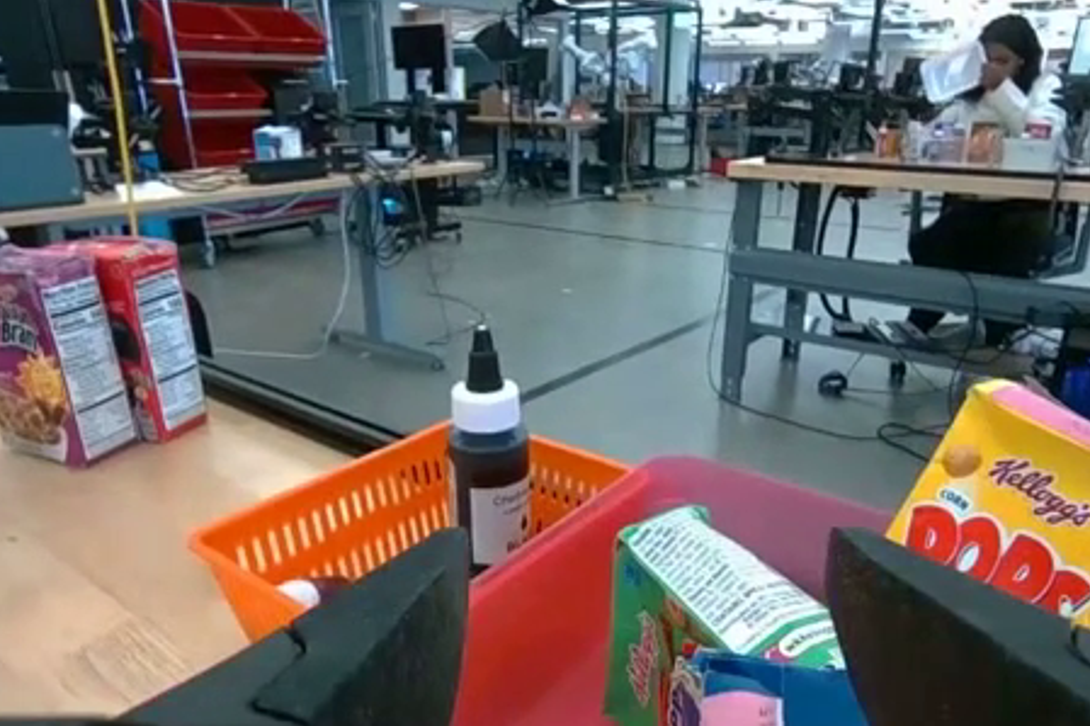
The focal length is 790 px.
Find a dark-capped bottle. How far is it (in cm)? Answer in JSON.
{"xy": [489, 472], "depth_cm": 31.6}
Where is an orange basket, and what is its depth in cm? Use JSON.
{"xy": [360, 530], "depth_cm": 34.7}
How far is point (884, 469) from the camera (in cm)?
234.7
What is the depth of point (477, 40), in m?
5.609
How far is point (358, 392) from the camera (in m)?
2.891
